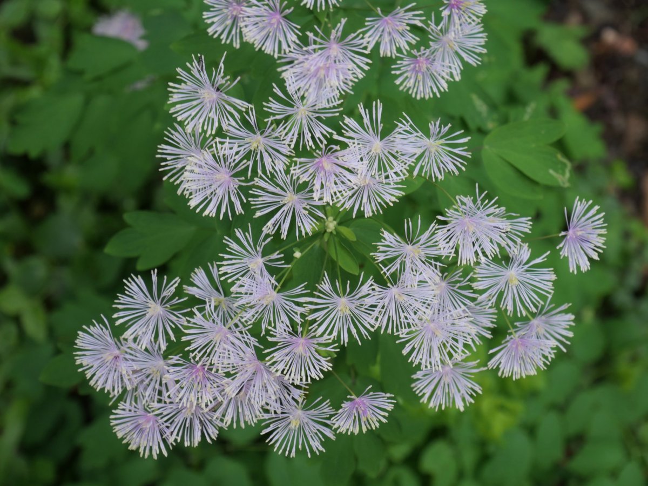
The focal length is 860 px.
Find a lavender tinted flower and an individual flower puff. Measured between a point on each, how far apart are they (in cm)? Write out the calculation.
Lavender tinted flower: at (479, 229), depth ≈ 20.6 cm
Individual flower puff: at (515, 281), depth ≈ 21.0 cm
Difference across the image ≈ 1.6 cm
Depth difference = 21.0 - 20.6 = 0.4 cm
Total distance = sqrt(difference across the image^2 + depth difference^2) = sqrt(1.6^2 + 0.4^2) = 1.6 cm
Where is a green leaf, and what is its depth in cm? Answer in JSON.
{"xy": [151, 237], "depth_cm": 23.8}
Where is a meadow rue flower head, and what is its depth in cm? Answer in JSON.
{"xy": [204, 98], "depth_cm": 20.5}
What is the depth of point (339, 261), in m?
0.21
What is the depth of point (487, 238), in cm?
20.6
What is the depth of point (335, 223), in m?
0.21
